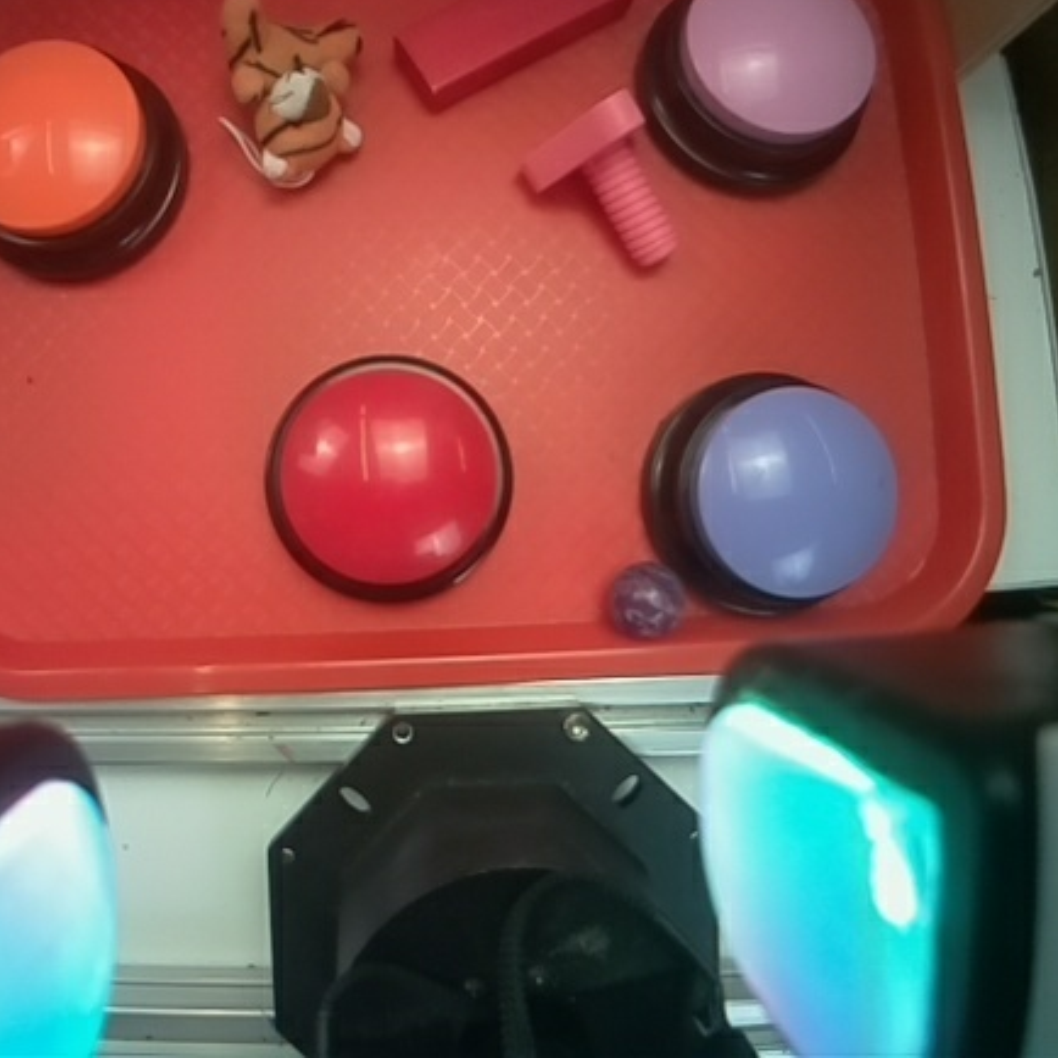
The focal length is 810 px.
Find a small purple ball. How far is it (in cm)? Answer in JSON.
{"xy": [647, 600], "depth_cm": 28.6}
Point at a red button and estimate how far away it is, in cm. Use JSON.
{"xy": [388, 476], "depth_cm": 26.6}
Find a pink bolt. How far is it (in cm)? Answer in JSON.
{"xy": [610, 174], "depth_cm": 28.8}
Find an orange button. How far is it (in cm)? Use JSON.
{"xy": [57, 154], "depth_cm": 26.8}
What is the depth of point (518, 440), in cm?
29.8
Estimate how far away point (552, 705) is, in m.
0.28
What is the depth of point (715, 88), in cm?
27.4
